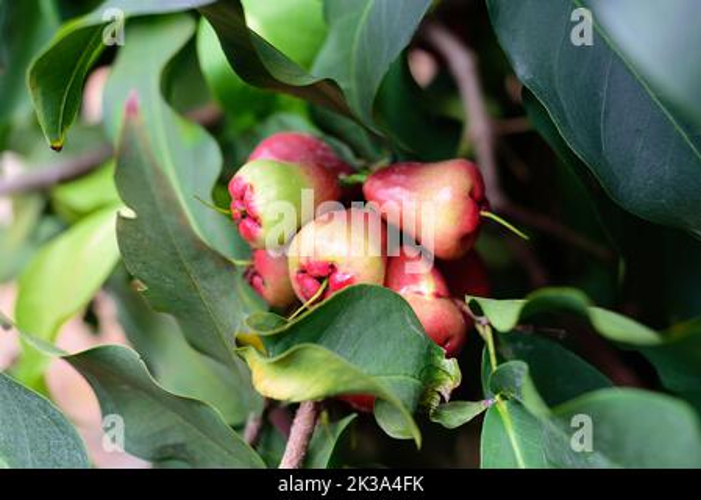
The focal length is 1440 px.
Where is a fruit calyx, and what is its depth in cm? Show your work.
Position in the image: (244, 208)
Endpoints: (236, 177), (253, 239)
Size in pixels = √((253 − 236)² + (239 − 177)²) = 64 px
Physical size ≈ 2.6 cm
Distance from the camera = focal length × physical size / size in pixels = 1440 × 2.6 / 64 = 58.5 cm
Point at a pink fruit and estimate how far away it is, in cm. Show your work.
Position in the image: (433, 202)
Endpoints: (370, 175), (478, 222)
Size in pixels = √((478 − 370)² + (222 − 175)²) = 118 px
Physical size ≈ 4.6 cm
Distance from the camera = focal length × physical size / size in pixels = 1440 × 4.6 / 118 = 56.1 cm
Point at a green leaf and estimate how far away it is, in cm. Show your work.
Position in the image: (178, 255)
Endpoints: (125, 117), (250, 396)
Size in pixels = √((250 − 125)² + (396 − 117)²) = 306 px
Physical size ≈ 12.4 cm
Distance from the camera = focal length × physical size / size in pixels = 1440 × 12.4 / 306 = 58.4 cm
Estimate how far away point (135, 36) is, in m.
0.730
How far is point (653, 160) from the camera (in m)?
0.551
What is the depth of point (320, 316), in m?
0.535
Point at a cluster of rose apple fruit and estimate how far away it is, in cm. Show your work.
Position in the image: (350, 236)
Endpoints: (231, 192), (484, 271)
Size in pixels = √((484 − 231)² + (271 − 192)²) = 265 px
Physical size ≈ 10.5 cm
Distance from the camera = focal length × physical size / size in pixels = 1440 × 10.5 / 265 = 57.1 cm
